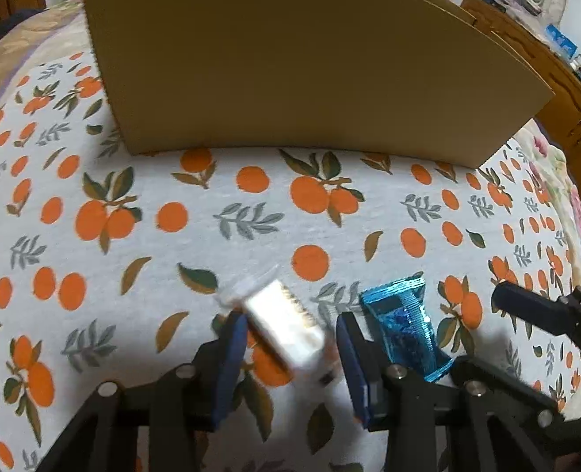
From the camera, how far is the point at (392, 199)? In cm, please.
18.0 centimeters.
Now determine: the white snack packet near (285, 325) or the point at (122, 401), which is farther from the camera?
The white snack packet near (285, 325).
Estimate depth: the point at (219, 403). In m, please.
0.068 meters.
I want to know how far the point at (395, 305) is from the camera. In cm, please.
12.9 centimeters.
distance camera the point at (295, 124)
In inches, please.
6.2 inches.
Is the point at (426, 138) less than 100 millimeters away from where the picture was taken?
No.
